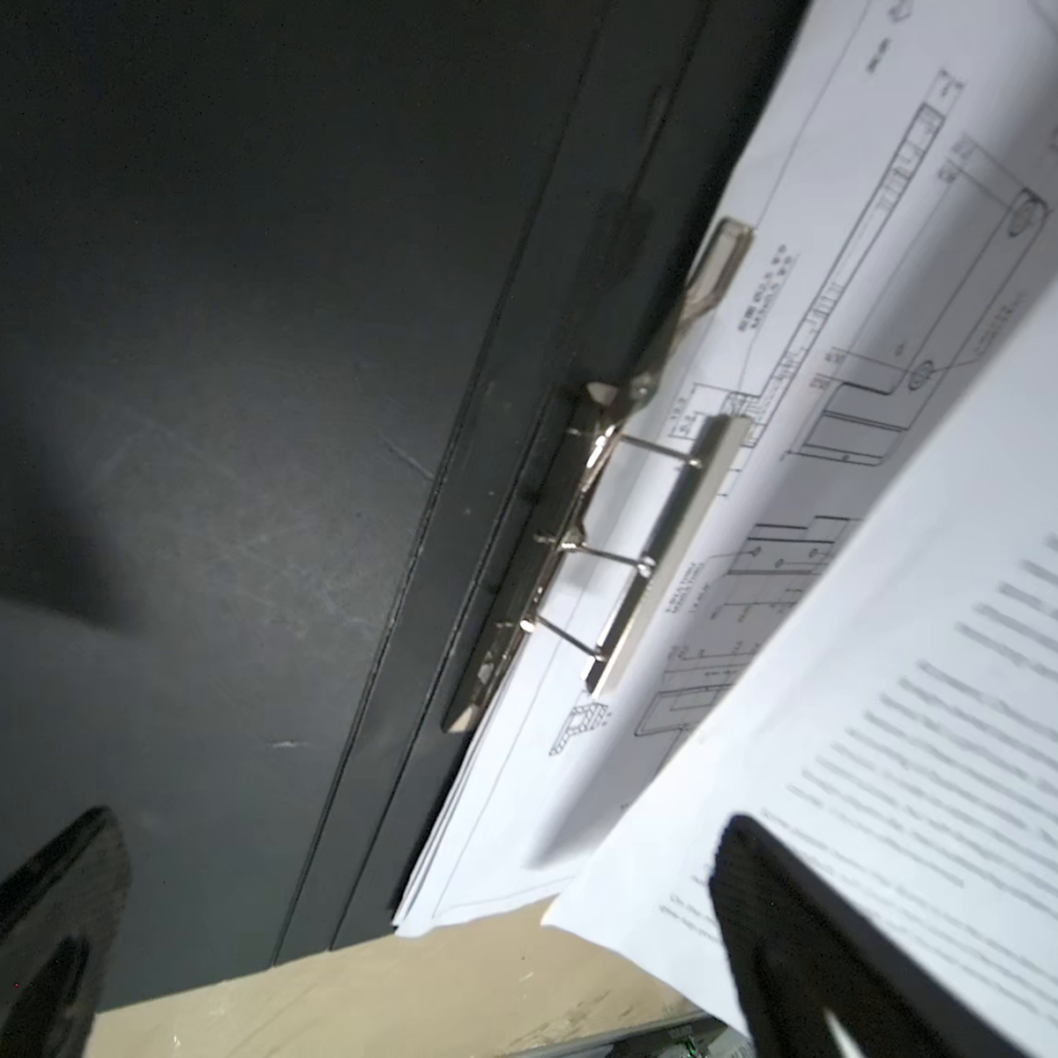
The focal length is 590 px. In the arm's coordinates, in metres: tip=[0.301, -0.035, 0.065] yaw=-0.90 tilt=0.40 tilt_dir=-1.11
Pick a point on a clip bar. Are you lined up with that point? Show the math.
Clip bar: pixel (651, 549)
Where the gripper would land: (345, 635)
Gap right in the picture ≈ 0.066 m
Gap up in the picture ≈ 0.018 m
Picture right, in the arm's axes = (cos(yaw), sin(yaw)) = (cos(-0.90), sin(-0.90)) = (0.622, -0.783)
Picture up, in the arm's axes = (-sin(yaw), cos(yaw)) = (0.783, 0.622)
Move = gap right × picture right + gap up × picture up = 0.066 × (0.622, -0.783) + 0.018 × (0.783, 0.622) = (0.055, -0.040) m
New position = tip + move = (0.301, -0.035) + (0.055, -0.040) = (0.356, -0.075) m
Length of the move = √(0.055² + (-0.040)²) = 0.068 m
Lined up (within 0.02 m)? 0.068 ≥ 0.02, so no
